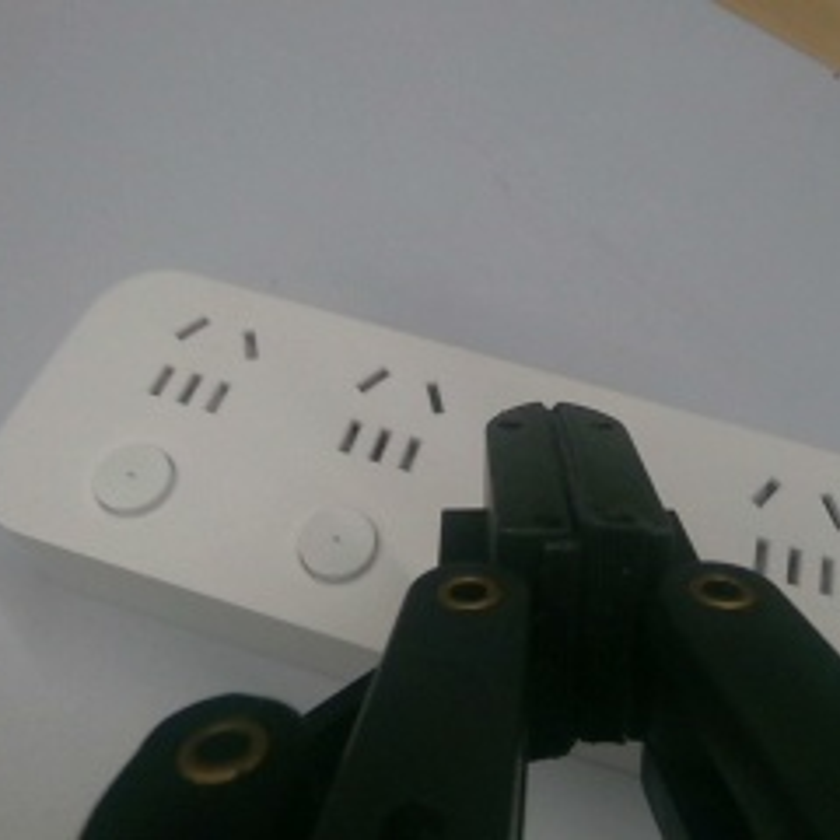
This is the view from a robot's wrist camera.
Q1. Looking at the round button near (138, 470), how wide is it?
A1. 1.5 cm

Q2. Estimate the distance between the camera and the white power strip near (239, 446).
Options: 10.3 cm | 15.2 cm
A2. 15.2 cm

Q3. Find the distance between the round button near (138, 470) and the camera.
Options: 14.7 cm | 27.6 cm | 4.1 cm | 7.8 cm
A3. 14.7 cm

